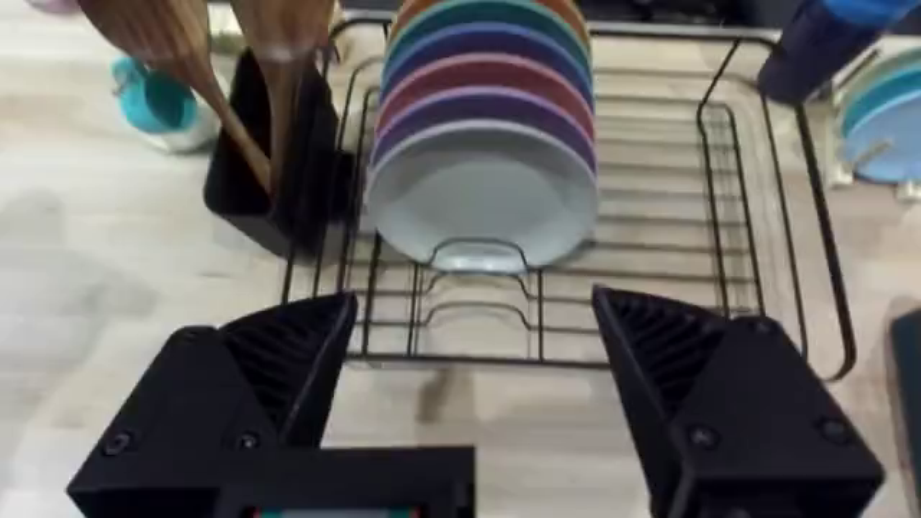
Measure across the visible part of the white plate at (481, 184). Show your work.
True span ≈ 17.1 cm
Edge pixels: (366, 195), (596, 195)
Span in the image = 596 − 366 = 230 px
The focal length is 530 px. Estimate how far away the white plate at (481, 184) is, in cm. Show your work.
Depth = focal length × true span ÷ span in the image = 530 × 17.1 ÷ 230 = 39.4 cm
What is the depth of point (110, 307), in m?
0.462
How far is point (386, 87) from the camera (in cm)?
39.8
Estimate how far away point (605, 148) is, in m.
0.524
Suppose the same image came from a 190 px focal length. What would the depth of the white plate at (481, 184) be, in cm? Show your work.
Depth = focal length × true span ÷ span in the image = 190 × 17.1 ÷ 230 = 14.1 cm
